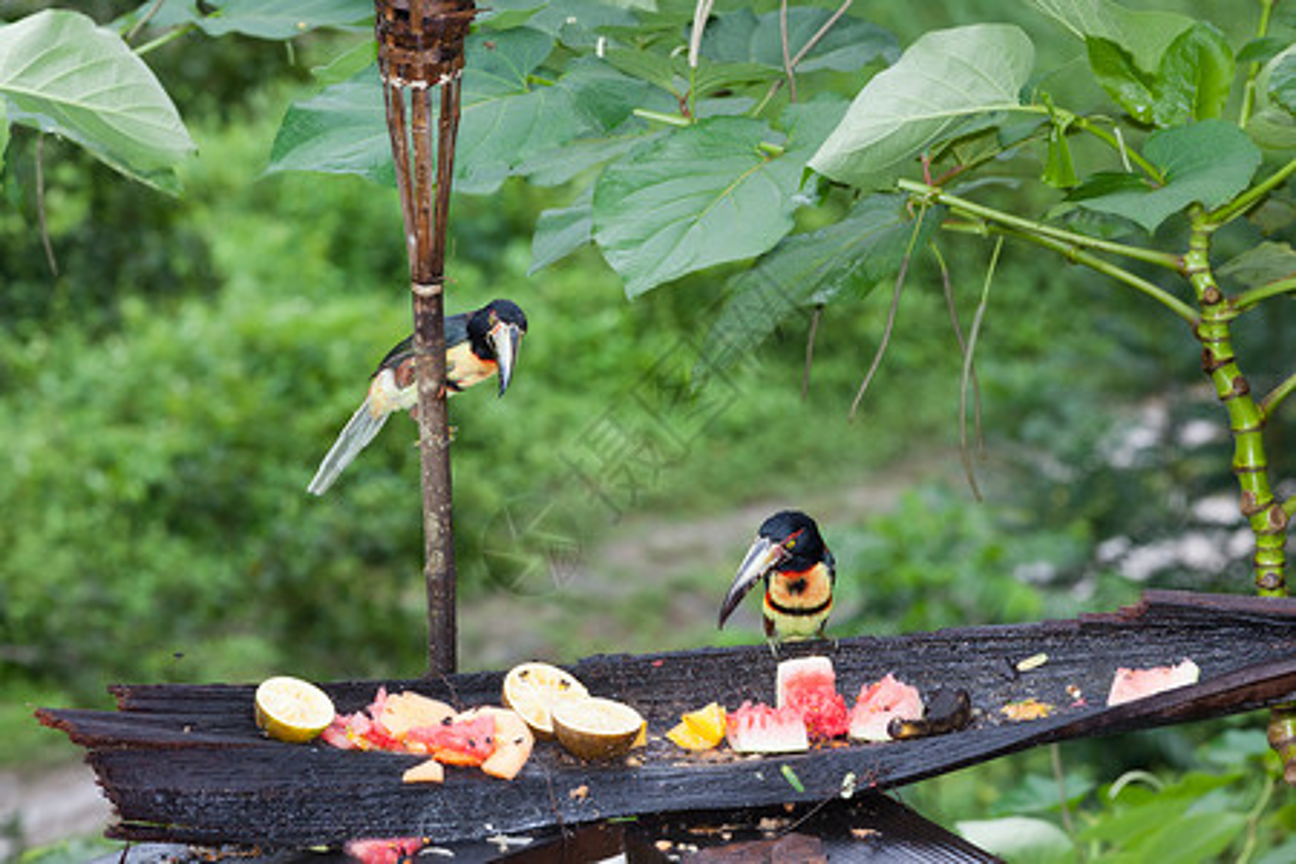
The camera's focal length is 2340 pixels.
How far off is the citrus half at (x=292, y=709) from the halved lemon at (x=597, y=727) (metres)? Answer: 0.25
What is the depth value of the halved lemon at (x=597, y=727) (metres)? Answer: 1.91
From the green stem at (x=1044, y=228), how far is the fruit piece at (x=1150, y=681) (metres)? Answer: 0.41
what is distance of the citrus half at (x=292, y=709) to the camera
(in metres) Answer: 1.92
